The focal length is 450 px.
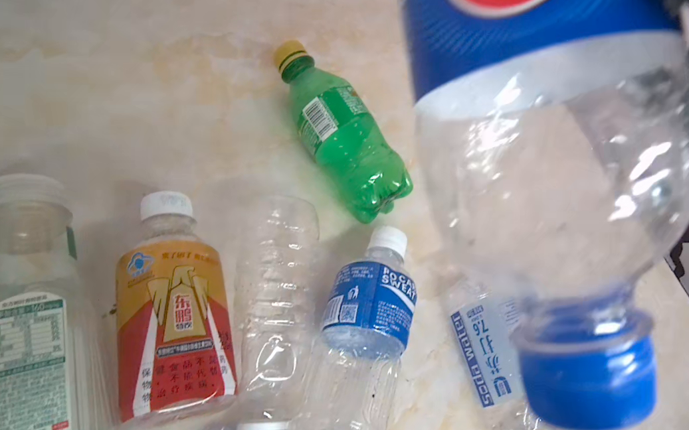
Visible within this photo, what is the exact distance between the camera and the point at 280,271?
334 mm

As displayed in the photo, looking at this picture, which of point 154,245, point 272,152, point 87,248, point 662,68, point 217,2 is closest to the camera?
point 662,68

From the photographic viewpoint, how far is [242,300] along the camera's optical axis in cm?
31.5

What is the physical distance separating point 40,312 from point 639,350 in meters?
0.274

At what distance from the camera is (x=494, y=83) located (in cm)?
7.5

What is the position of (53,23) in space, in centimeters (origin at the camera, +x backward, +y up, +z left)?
(-40.4, 13.8, 21.8)

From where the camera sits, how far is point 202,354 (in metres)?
0.270

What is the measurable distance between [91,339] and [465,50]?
25.5 cm

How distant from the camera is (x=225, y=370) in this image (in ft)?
0.896

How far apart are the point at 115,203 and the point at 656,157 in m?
0.355

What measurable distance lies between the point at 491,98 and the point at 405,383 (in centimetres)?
31.7

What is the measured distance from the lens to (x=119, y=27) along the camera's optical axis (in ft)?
1.379

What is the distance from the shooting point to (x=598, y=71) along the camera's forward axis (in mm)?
67

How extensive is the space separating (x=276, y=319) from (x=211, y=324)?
40mm

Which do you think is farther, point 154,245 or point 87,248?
point 87,248

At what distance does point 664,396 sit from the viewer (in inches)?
16.66

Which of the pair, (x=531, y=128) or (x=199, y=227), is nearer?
(x=531, y=128)

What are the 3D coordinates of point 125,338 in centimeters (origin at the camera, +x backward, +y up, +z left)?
(-27.3, -6.4, 11.6)

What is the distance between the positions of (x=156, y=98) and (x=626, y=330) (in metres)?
0.397

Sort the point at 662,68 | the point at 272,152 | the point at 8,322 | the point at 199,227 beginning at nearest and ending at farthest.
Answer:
the point at 662,68, the point at 8,322, the point at 199,227, the point at 272,152

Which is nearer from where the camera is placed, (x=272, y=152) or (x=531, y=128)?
(x=531, y=128)

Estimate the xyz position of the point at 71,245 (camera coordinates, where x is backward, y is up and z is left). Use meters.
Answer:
(-0.301, -0.017, 0.155)

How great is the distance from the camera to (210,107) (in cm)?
41.4
